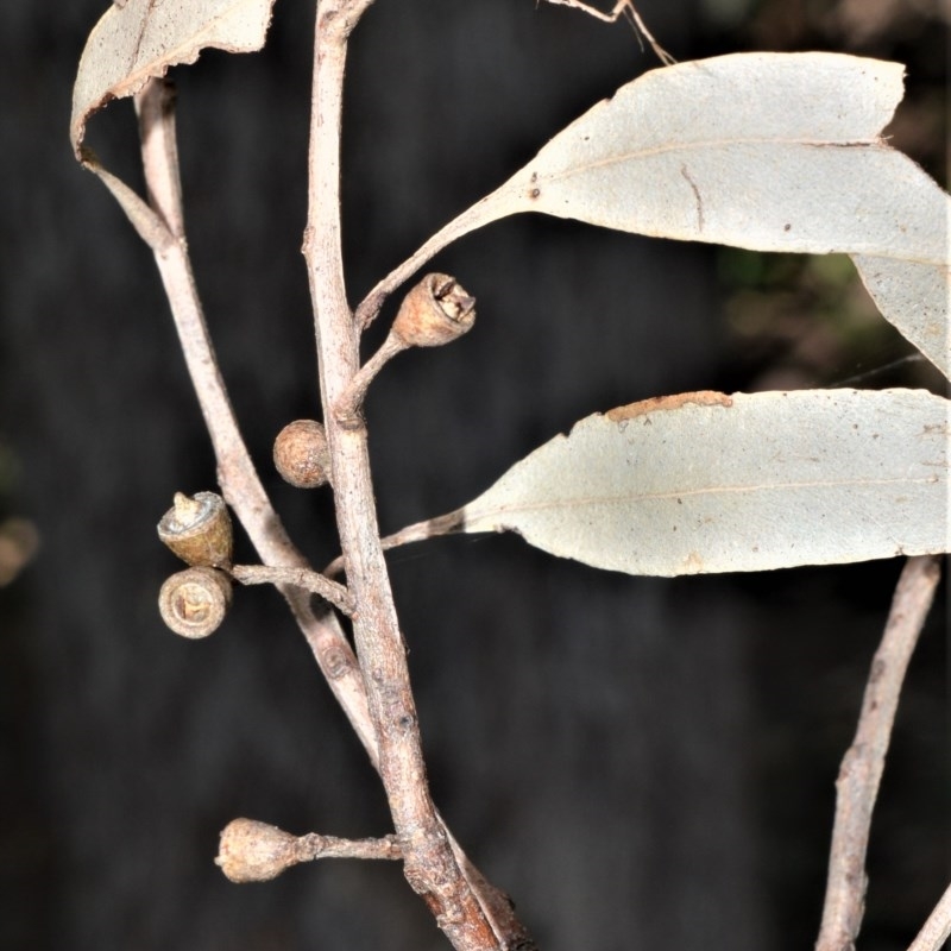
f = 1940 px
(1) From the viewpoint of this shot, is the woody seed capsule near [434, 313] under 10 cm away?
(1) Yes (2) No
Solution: 2
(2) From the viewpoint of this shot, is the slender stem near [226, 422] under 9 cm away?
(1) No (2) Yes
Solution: 1
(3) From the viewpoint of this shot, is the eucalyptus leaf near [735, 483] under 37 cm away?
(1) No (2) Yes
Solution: 2
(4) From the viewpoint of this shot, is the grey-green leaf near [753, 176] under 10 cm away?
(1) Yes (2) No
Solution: 2
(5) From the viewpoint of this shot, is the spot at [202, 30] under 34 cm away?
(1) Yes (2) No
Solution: 1
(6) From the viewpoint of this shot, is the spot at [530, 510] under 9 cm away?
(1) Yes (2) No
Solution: 2
